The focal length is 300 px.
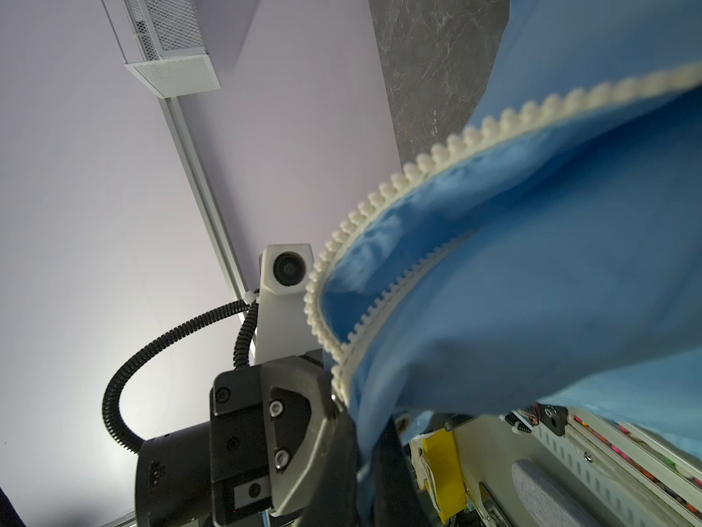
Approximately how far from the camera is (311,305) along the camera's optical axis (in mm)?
96

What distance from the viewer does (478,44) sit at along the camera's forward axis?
29.7cm

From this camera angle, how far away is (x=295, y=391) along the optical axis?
0.15 metres

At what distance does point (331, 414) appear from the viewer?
128 mm

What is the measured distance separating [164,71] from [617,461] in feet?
2.29

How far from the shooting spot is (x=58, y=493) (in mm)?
643

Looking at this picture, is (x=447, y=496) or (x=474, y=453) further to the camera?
(x=447, y=496)

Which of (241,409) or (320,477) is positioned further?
(241,409)

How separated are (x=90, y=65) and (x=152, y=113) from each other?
105 mm

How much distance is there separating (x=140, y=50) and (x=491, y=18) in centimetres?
41.7

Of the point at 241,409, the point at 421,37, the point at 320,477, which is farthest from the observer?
the point at 421,37

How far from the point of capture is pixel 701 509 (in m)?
0.23

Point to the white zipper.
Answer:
(438,154)

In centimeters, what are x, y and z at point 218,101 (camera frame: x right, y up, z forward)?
(-24.3, 28.0, 54.7)

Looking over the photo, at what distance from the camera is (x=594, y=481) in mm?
328

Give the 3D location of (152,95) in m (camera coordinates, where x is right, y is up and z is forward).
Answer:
(-0.345, 0.276, 0.524)

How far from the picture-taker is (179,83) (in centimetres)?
46.3

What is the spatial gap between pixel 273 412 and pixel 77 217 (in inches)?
24.11
